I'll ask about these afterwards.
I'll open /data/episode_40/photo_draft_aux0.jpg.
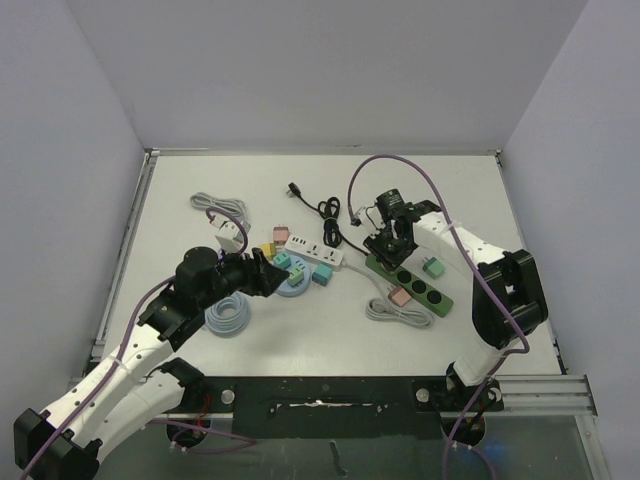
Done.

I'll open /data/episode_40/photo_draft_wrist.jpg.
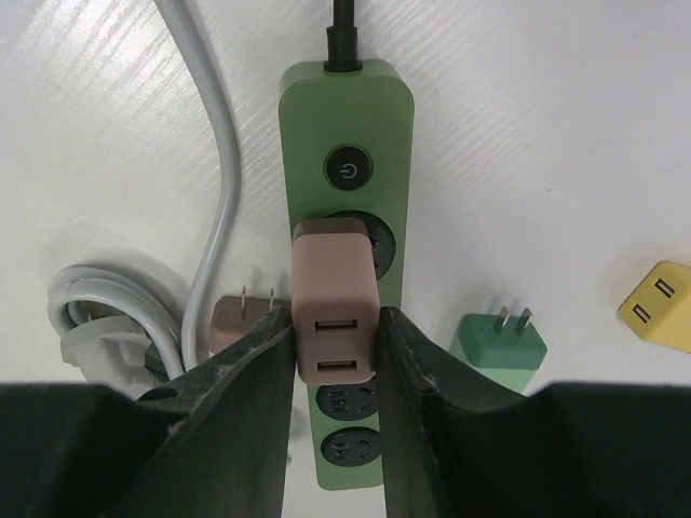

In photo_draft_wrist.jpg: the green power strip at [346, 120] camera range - 138 millimetres.
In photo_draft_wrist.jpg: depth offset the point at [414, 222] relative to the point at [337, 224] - 47 millimetres.
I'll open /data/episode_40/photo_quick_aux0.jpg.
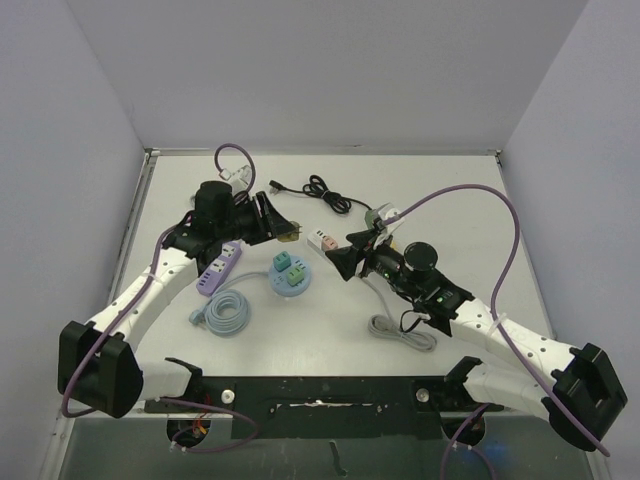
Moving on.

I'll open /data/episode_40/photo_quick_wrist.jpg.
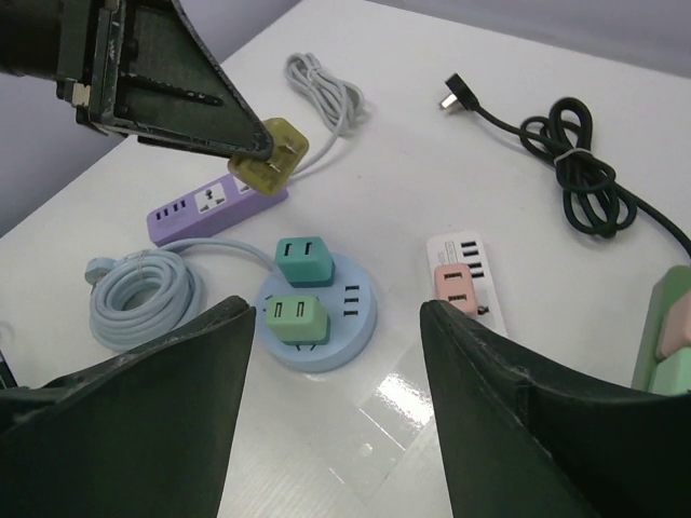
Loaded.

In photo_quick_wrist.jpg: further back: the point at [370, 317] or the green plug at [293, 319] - The point at [370, 317].
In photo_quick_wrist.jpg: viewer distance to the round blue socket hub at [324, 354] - 345 millimetres.
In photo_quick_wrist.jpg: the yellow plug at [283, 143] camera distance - 235 millimetres.
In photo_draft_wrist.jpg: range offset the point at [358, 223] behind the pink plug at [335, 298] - 27 millimetres.
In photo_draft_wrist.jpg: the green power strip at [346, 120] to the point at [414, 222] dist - 72 millimetres.
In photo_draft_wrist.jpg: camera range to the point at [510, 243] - 208 millimetres.
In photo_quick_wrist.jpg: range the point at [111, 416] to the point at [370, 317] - 309 millimetres.
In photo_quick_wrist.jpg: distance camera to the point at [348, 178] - 481 millimetres.
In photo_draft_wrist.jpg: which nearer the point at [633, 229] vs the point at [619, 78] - The point at [619, 78].
